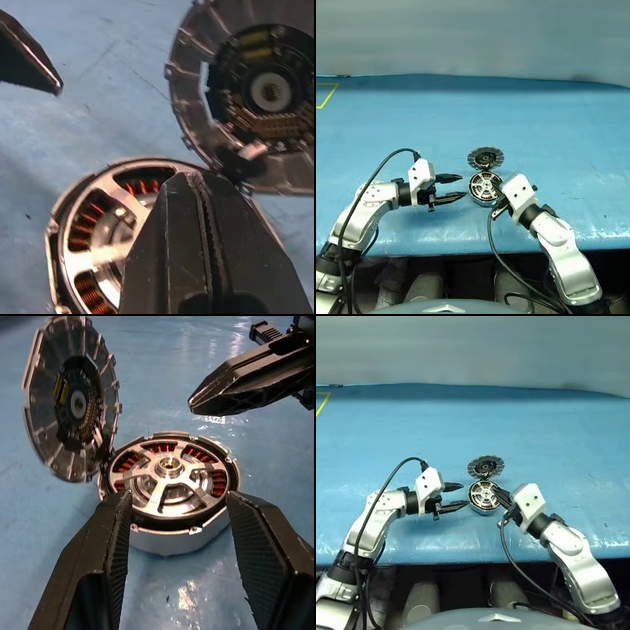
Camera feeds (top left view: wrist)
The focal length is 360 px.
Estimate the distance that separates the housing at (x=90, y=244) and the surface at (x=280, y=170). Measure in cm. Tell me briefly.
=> Taking depth into account, the housing at (x=90, y=244) and the surface at (x=280, y=170) are 8.3cm apart.
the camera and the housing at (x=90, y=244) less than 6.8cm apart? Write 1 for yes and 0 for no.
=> 0
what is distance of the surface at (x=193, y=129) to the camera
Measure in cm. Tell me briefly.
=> The camera is separated from the surface at (x=193, y=129) by 16.5cm.
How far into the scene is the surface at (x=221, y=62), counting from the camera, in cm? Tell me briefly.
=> The distance between the lens and the surface at (x=221, y=62) is 14.5cm.
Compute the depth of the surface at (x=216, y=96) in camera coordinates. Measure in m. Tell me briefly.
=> From where the picture was taken, the surface at (x=216, y=96) is about 0.154m away.
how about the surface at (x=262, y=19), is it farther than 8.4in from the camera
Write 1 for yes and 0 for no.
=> 0
